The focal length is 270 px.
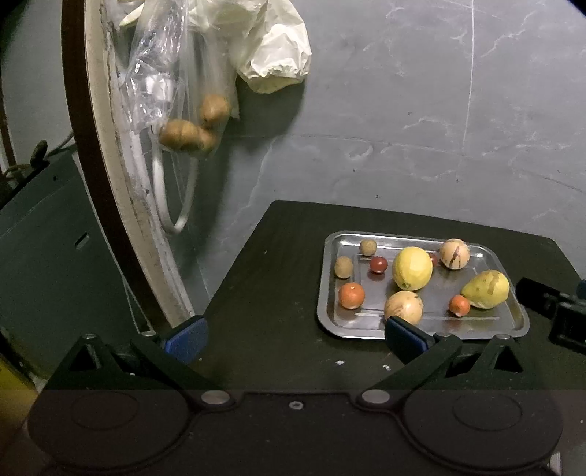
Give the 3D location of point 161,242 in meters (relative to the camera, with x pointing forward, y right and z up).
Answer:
(0.592, -0.318, 0.024)

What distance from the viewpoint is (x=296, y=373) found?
26.1cm

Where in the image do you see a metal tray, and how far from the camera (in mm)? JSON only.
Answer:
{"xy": [513, 322], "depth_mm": 286}

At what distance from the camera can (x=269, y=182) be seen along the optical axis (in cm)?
56.5

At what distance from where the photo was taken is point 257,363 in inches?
10.65

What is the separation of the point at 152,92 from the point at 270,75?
0.175 m

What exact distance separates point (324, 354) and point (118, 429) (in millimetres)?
258

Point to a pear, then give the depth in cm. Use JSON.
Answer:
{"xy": [486, 289], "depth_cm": 29.0}

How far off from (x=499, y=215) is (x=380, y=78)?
1.206 feet

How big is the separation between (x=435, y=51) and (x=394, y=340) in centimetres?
46.9

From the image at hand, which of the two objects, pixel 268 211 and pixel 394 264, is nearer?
pixel 394 264

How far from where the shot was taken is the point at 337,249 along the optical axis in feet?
1.356

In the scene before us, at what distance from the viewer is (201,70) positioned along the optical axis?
317 mm

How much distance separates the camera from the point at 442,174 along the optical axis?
45.6 cm

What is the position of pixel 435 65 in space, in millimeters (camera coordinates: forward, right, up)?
(338, 235, 316)

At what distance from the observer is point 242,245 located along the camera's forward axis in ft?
2.242

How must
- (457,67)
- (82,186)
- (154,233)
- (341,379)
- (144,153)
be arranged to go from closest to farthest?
(341,379), (457,67), (144,153), (154,233), (82,186)

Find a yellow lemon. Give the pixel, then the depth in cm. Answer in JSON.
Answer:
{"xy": [411, 268], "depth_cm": 32.1}

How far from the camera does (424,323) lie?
11.96 inches

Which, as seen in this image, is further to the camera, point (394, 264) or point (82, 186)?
point (82, 186)
